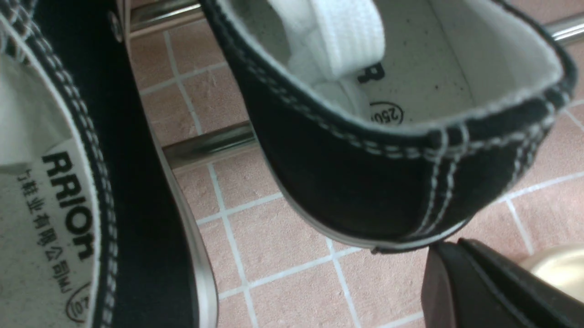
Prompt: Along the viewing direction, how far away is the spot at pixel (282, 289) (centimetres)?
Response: 21.1

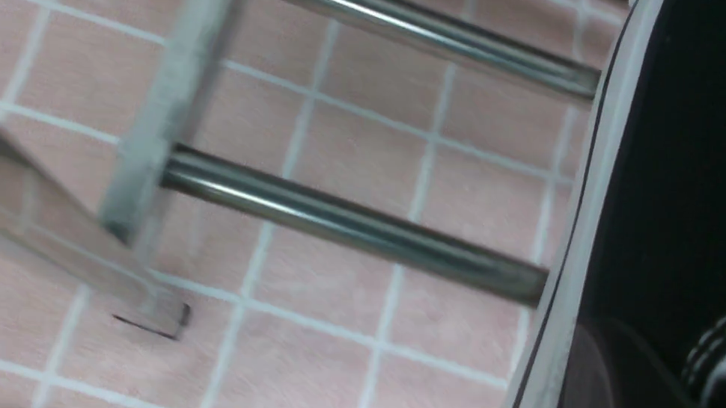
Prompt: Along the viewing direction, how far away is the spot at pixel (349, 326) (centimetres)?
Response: 23.2

